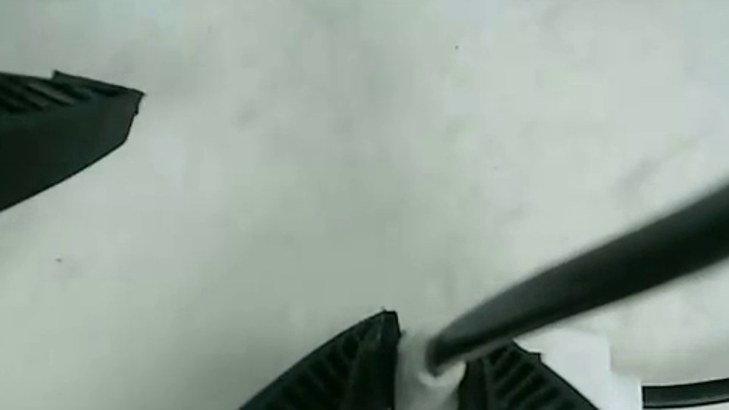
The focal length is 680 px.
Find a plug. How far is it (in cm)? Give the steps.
Location: (421, 401)
Edges: (394, 392), (456, 395)
Span in the image = sqrt((456 - 394)^2 + (395 - 392)^2) = 62 px
Real span: about 1.2 cm
Distance from the camera = focal length * real span / span in the image = 680 * 1.2 / 62 = 13.2 cm
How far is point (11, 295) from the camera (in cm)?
17.3
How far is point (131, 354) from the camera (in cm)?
16.9
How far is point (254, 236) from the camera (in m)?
0.178
